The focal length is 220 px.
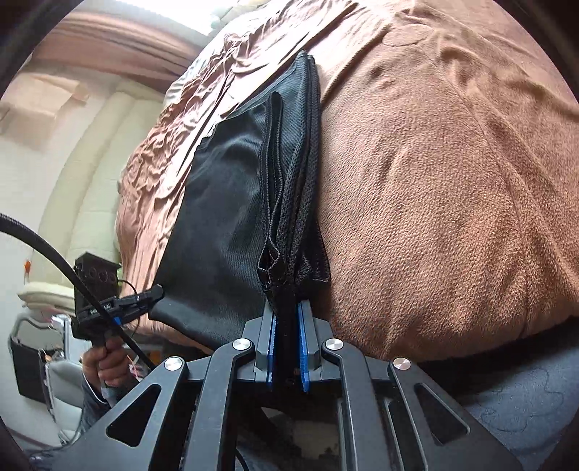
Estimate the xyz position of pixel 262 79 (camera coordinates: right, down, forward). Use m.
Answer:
(-0.043, -0.289, 0.315)

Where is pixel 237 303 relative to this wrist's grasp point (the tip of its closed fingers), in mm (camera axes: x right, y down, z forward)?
(-39, 8, 35)

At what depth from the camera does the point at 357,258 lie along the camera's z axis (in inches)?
4.58

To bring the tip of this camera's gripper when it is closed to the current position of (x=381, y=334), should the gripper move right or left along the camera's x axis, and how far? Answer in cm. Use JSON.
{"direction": "right", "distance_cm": 4.7}

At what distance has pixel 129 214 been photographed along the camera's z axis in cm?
74.1

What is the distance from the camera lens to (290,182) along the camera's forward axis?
132 mm

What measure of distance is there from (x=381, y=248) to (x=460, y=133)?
0.089 metres

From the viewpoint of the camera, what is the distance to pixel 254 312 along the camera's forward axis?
149mm

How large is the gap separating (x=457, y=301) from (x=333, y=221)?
84 millimetres

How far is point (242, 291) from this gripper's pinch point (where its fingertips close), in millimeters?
47

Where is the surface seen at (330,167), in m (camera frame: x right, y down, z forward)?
(0.030, -0.052, 0.142)

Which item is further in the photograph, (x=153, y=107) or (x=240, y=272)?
(x=153, y=107)

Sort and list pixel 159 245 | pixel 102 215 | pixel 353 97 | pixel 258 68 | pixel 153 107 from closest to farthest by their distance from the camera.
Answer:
pixel 353 97
pixel 258 68
pixel 159 245
pixel 102 215
pixel 153 107

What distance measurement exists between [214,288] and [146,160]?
935 mm

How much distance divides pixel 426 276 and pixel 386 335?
0.116ft

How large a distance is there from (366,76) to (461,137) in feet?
0.358

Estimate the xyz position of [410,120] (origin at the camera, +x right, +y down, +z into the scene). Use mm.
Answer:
(83, -82, 115)

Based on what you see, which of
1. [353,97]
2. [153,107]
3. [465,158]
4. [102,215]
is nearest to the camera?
[465,158]

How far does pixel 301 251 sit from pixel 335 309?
0.037m

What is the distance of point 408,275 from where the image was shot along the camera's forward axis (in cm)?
9.6

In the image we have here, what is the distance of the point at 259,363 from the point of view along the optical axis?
0.070 m

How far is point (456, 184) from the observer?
89 millimetres

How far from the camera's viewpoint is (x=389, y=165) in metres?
0.119

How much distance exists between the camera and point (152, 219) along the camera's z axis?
0.592 m

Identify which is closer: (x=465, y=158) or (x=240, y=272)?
(x=465, y=158)

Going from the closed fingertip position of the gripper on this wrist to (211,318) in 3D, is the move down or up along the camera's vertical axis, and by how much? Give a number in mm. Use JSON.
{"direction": "down", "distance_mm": 27}

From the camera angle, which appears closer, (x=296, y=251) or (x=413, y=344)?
(x=413, y=344)
